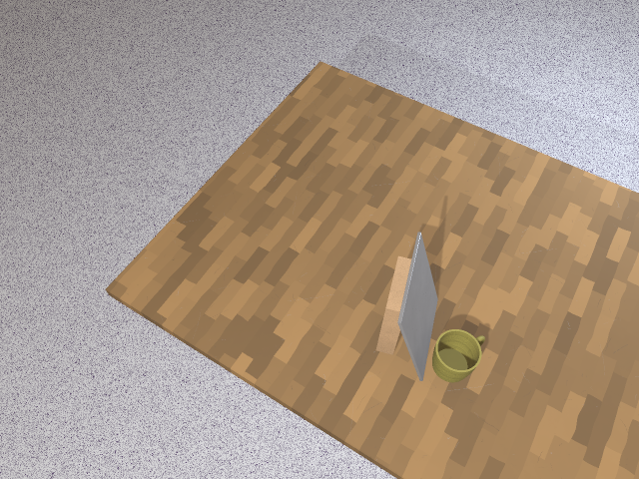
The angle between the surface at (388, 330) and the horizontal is 90°.
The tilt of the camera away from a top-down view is 33°.
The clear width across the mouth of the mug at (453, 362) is 2.9 inches.
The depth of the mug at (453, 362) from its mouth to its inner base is 2.7 inches.
